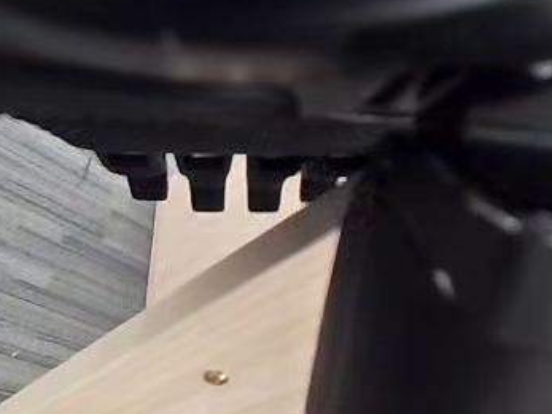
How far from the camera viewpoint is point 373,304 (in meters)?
0.057

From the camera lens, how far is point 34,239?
2.711 feet

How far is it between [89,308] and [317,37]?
0.895m

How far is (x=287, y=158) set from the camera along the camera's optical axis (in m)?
0.105

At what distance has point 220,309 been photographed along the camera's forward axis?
10.9cm

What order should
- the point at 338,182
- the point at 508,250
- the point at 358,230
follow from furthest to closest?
the point at 338,182
the point at 358,230
the point at 508,250

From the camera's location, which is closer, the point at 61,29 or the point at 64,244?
the point at 61,29

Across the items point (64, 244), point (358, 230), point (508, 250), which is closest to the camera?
point (508, 250)

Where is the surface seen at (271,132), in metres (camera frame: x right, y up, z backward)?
(-0.001, 0.010, -0.065)

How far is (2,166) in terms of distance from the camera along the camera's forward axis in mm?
856

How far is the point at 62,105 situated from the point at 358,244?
0.142 feet

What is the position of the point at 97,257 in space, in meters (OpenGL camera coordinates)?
(-0.359, -0.103, -0.922)

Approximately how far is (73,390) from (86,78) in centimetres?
11.1

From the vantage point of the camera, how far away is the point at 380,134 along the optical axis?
62 mm

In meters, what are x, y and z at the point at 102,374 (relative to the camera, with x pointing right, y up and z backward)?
(-0.048, -0.047, -0.126)

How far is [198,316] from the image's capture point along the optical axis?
0.363ft

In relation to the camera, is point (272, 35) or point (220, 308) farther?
point (220, 308)

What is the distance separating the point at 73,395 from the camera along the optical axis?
133 millimetres

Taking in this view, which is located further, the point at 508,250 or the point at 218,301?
the point at 218,301

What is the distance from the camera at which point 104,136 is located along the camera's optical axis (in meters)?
0.072

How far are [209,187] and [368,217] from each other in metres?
0.065

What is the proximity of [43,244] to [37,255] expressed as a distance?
2.9 centimetres
